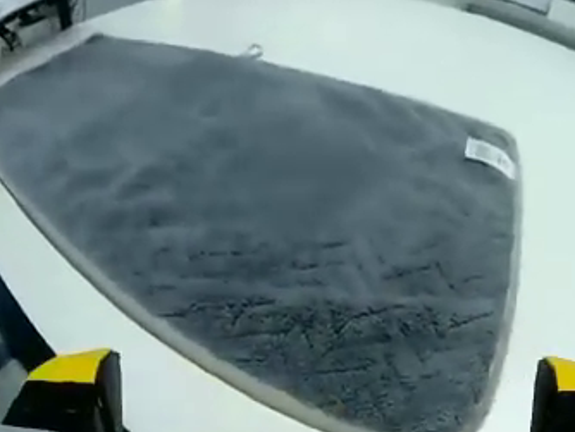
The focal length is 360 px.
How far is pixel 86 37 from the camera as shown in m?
0.63

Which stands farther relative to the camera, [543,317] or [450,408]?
[543,317]

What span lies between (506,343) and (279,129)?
0.25 m

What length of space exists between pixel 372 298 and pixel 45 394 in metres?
0.16

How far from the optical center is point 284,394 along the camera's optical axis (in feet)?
0.52

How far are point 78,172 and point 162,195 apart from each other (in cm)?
9.4

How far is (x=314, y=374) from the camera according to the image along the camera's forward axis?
0.542 feet

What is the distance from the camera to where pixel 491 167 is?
0.28 m

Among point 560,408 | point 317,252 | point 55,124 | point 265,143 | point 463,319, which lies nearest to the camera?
point 560,408

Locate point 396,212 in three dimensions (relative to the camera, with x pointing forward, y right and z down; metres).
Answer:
(0.243, 0.075, -0.002)

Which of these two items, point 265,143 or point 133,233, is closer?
point 133,233

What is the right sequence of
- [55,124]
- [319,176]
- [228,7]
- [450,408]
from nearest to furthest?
[450,408], [319,176], [55,124], [228,7]

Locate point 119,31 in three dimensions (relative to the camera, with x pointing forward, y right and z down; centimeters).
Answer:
(62.4, -35.4, -37.0)

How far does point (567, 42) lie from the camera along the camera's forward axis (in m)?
1.67

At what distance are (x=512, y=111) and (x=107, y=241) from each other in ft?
1.51

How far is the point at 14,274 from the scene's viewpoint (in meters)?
0.20

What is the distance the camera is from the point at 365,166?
0.920 ft

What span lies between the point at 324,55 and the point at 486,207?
0.34 m

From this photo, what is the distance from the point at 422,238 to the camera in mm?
226

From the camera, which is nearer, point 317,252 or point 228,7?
point 317,252

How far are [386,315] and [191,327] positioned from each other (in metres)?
0.10

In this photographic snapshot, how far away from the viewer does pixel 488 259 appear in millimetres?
211

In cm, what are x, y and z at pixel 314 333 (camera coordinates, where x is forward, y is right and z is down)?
(18.0, 1.3, 6.0)
